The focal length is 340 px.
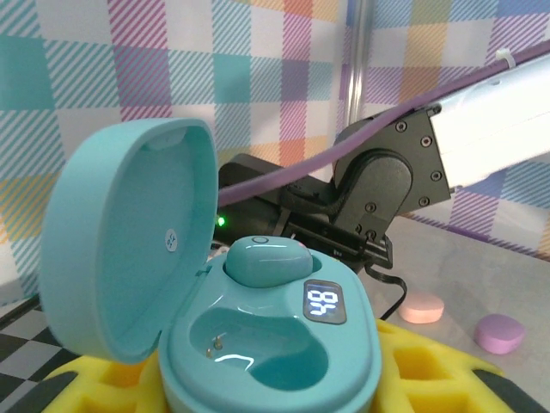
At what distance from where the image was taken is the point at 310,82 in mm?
800

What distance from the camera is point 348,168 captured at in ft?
0.696

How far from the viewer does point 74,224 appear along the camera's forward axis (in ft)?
0.131

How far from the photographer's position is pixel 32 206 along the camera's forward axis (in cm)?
47.2

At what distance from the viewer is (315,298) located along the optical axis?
0.230 feet

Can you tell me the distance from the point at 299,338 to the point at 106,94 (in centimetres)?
54.4

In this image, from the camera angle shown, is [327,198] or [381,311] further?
[381,311]

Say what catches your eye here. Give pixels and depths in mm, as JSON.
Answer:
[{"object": "teal charging case", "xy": [275, 344], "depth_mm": 62}]

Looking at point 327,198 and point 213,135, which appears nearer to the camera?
point 327,198

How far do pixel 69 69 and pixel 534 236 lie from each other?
888mm

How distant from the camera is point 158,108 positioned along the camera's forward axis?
0.563 meters

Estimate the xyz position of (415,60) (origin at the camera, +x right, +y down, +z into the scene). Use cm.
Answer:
(34.0, -34.3, 78.3)

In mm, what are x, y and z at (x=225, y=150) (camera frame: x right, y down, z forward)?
(-89, -115, 678)

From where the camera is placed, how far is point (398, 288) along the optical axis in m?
0.518

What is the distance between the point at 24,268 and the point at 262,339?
554 mm

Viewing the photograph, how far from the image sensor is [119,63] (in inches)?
19.85

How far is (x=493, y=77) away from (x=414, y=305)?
1.057 feet

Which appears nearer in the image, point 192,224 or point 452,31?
point 192,224
